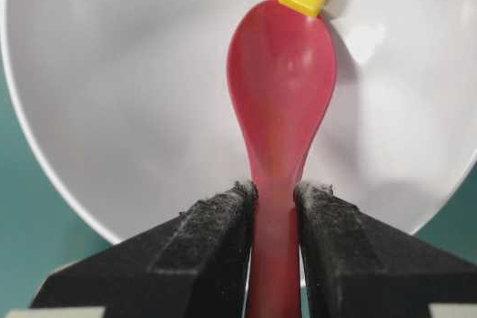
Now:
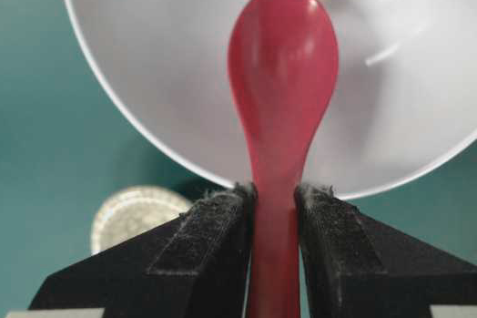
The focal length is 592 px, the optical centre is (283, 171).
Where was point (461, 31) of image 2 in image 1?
[416, 116]
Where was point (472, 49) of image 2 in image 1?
[427, 134]
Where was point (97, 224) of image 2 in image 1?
hidden
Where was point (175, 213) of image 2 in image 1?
hidden
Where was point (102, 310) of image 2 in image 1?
on the gripper
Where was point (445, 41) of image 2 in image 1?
[402, 127]
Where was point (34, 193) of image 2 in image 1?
out of view
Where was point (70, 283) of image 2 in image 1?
on the gripper
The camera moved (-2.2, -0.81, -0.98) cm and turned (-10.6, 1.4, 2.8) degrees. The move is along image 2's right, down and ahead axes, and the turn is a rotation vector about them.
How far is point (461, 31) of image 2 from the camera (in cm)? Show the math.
Same point in image 1: (416, 116)
Lens distortion: small
Corrected for the turn = (416, 116) rotated by (10.6, -1.4, -2.8) degrees = (400, -3)
Shift in x = 400 - 461 = -61 px
Pixels from centre = 400 - 283 = 117 px
Depth = (focal length * move right - pixels from centre * move ahead) / shift = (592 * (-2.2) - 117 * (-0.98)) / (-61) = (-1302.4 - (-114.66)) / (-61) = -1187.74 / (-61) = 19.5 cm
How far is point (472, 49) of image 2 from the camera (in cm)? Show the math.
Same point in image 1: (427, 134)
Lens distortion: small
Corrected for the turn = (427, 134) rotated by (10.6, -1.4, -2.8) degrees = (411, 15)
Shift in x = 411 - 472 = -61 px
Pixels from centre = 411 - 283 = 128 px
Depth = (focal length * move right - pixels from centre * move ahead) / shift = (592 * (-2.2) - 128 * (-0.98)) / (-61) = (-1302.4 - (-125.44)) / (-61) = -1176.96 / (-61) = 19.3 cm
